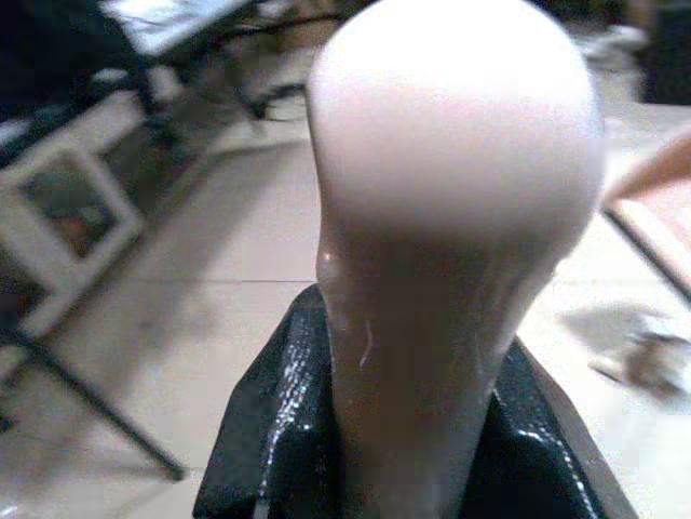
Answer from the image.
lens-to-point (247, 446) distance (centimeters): 5.7
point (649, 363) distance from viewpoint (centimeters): 78.2
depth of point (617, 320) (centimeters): 87.0
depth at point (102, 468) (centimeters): 89.3
